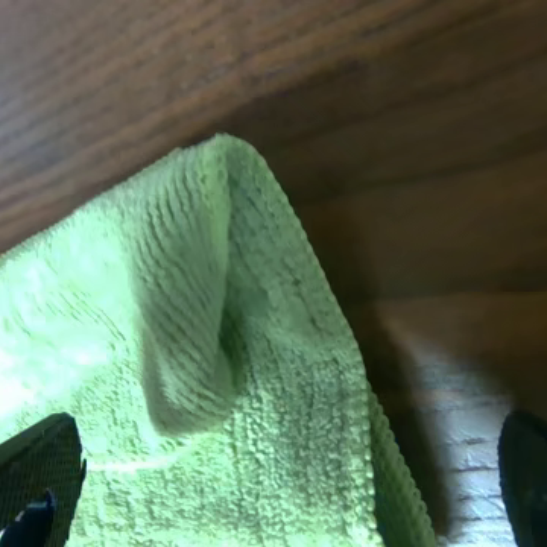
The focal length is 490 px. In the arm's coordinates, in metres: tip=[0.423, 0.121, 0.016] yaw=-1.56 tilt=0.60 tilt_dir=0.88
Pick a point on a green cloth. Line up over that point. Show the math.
Green cloth: pixel (152, 324)
Going straight down, the gripper lands at: (313, 428)
Gap right in the picture ≈ -0.032 m
Gap up in the picture ≈ 0.022 m
Picture right, in the arm's axes = (cos(yaw), sin(yaw)) = (cos(-1.56), sin(-1.56)) = (0.011, -1.000)
Picture up, in the arm's axes = (-sin(yaw), cos(yaw)) = (1.000, 0.011)
Move = gap right * picture right + gap up * picture up = -0.032 * (0.011, -1.000) + 0.022 * (1.000, 0.011) = (0.022, 0.032) m
Target = tip + move = (0.423, 0.121) + (0.022, 0.032) = (0.445, 0.153) m
Distance to move = sqrt(0.022^2 + 0.032^2) = 0.039 m
Lined up to begin with (within 0.02 m)? 0.039 >= 0.02, so no
